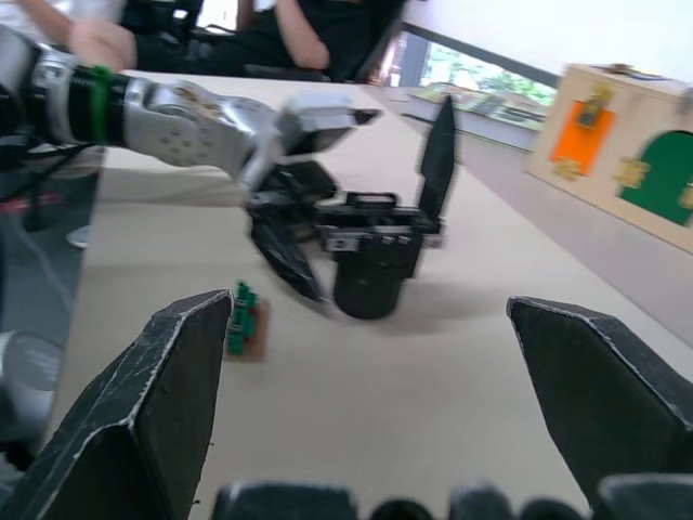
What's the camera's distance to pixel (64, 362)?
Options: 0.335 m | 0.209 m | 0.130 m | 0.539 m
0.209 m
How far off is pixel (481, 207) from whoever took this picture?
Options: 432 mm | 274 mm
432 mm
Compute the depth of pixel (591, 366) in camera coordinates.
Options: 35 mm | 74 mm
74 mm
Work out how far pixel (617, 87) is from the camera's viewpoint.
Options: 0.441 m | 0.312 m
0.441 m
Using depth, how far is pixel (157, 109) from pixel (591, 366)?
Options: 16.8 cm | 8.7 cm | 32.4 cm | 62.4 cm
32.4 cm
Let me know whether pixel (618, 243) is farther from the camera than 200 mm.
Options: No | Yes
Yes
